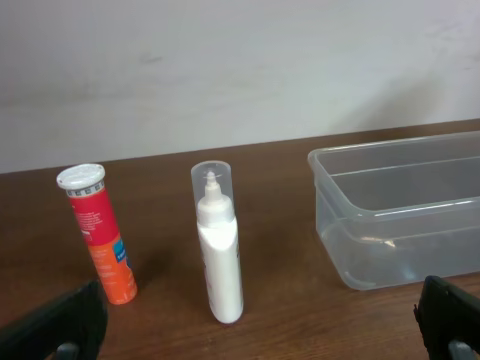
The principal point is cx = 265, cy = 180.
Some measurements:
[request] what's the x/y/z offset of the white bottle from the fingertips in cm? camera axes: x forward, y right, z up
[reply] (18.3, -2.9, -7.4)
